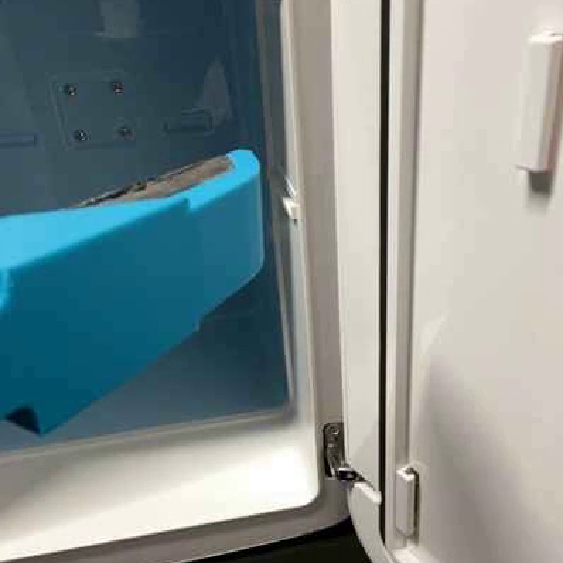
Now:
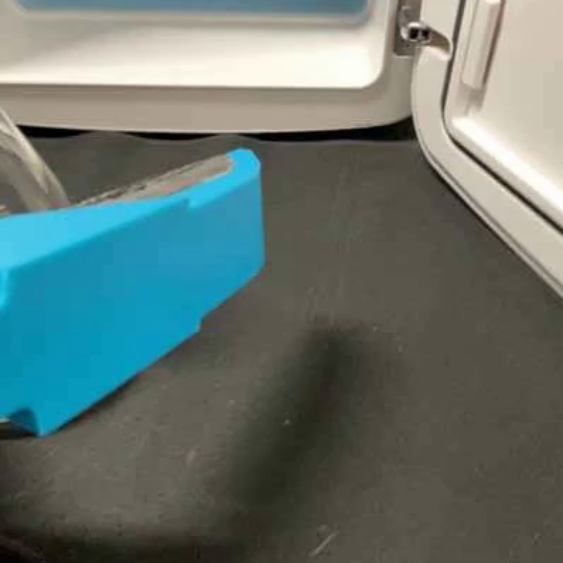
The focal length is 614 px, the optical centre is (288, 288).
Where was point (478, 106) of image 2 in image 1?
[415, 542]
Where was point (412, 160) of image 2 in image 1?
out of view
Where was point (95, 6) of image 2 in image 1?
[37, 442]
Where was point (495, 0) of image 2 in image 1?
[410, 476]
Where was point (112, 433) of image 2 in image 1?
out of view
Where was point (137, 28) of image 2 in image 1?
[81, 460]
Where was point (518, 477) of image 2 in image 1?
out of view
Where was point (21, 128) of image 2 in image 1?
out of view
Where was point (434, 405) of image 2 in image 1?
out of view
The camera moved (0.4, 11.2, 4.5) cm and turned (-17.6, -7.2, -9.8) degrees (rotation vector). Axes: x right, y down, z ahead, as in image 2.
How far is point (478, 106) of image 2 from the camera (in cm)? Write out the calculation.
In image 1: (415, 542)
Lens distortion: small
With the camera's turn undone = (415, 542) rotated by (17.6, 7.2, 9.8) degrees = (457, 368)
Shift in y = 368 − 106 = 262 px
Pixels from centre = 368 − 288 = 80 px
Depth = (focal length × move down − pixels from centre × move ahead) / shift = (614 × 11.2 − 80 × 4.5) / 262 = (6876.8 − 360) / 262 = 6516.8 / 262 = 24.9 cm
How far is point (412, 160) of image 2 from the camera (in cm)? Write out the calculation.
In image 1: out of view, so can't triangulate
Estimated depth ≈ 30.0 cm
